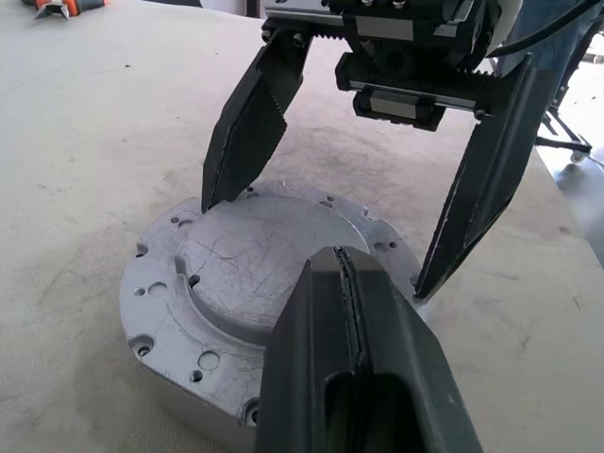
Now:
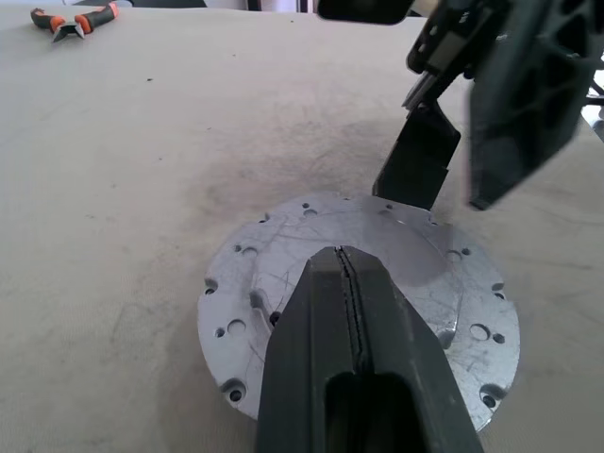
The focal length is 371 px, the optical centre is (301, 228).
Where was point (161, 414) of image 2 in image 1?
[77, 376]
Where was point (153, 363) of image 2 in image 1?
[78, 328]
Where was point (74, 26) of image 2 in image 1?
[59, 7]
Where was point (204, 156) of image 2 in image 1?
[167, 142]
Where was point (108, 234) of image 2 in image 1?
[56, 204]
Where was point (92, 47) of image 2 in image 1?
[75, 29]
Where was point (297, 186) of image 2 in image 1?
hidden
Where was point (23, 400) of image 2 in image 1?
out of view
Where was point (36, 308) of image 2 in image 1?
out of view
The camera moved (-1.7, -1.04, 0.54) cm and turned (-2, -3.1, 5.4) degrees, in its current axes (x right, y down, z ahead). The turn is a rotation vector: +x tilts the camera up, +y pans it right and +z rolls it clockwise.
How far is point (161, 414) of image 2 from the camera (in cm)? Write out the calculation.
In image 1: (77, 376)
Lens distortion: small
Corrected for the turn = (77, 376) rotated by (2, 3.1, -5.4) degrees = (120, 376)
Parallax in x = 120 - 161 = -41 px
Pixels from centre = 120 - 301 = -181 px
Depth = (focal length * move right - pixels from centre * move ahead) / parallax = (371 * (-1.7) - (-181) * 0.54) / (-41) = (-630.7 - (-97.74)) / (-41) = -532.96 / (-41) = 13.0 cm
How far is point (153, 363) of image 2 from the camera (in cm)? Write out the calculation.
In image 1: (78, 328)
Lens distortion: small
Corrected for the turn = (78, 328) rotated by (2, 3.1, -5.4) degrees = (116, 330)
Parallax in x = 116 - 153 = -37 px
Pixels from centre = 116 - 301 = -185 px
Depth = (focal length * move right - pixels from centre * move ahead) / parallax = (371 * (-1.7) - (-185) * 0.54) / (-37) = (-630.7 - (-99.9)) / (-37) = -530.8 / (-37) = 14.3 cm
